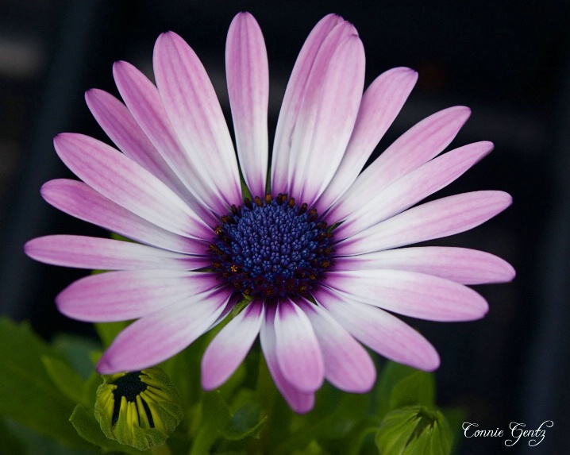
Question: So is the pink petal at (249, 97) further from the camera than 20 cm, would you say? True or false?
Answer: False

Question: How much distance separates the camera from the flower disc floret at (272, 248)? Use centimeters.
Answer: 14.5 cm

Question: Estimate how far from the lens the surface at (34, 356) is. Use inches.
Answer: 6.1 in

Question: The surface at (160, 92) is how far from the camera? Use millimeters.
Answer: 128 mm

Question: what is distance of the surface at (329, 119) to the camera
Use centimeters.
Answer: 13.6 cm

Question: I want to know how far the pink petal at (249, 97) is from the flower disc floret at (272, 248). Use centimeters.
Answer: 2.2 cm

